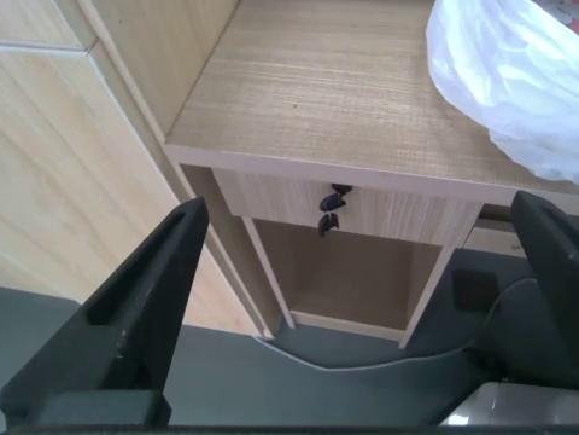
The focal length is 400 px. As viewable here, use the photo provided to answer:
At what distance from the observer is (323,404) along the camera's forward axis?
2.955 ft

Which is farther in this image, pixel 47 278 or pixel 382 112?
pixel 47 278

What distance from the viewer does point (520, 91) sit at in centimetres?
28.9

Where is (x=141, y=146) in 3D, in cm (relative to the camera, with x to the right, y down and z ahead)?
(-14.3, -6.8, 39.0)

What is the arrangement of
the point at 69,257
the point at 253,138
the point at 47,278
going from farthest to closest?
the point at 47,278 → the point at 69,257 → the point at 253,138

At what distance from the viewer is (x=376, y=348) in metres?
0.948

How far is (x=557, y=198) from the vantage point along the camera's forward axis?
0.333m

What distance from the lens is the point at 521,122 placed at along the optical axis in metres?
0.301

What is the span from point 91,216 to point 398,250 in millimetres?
670

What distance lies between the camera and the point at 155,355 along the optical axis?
3.52 inches

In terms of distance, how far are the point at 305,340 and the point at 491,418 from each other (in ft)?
1.514

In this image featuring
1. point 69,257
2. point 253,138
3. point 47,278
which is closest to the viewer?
point 253,138

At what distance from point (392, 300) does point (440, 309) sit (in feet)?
0.608

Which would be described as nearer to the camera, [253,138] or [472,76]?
[472,76]

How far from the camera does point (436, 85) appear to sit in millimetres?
369

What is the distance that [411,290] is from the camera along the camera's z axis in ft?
2.680

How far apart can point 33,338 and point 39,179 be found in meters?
0.842

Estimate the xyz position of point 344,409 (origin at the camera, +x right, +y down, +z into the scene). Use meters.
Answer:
(0.126, 0.446, 0.891)

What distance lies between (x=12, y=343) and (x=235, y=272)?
2.775 feet

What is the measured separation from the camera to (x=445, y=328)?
3.120 feet

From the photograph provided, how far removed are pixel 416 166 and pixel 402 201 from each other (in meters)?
0.061

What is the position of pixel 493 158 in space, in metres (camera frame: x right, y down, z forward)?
(0.190, -0.054, 0.350)

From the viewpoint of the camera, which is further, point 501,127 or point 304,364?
point 304,364
